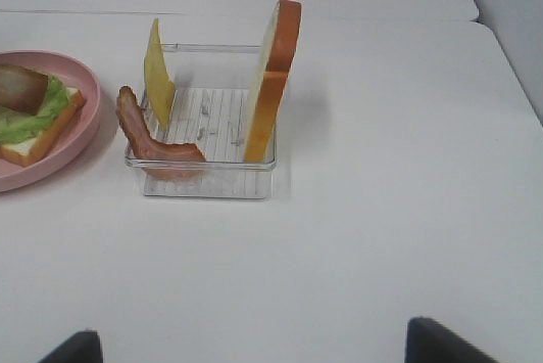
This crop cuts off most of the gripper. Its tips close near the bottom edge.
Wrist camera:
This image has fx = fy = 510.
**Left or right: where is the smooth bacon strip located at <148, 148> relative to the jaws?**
Left.

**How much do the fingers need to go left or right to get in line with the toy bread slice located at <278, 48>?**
Right by 3.2cm.

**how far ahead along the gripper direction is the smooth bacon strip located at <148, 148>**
34.5cm.

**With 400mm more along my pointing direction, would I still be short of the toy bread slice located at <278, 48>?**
No.

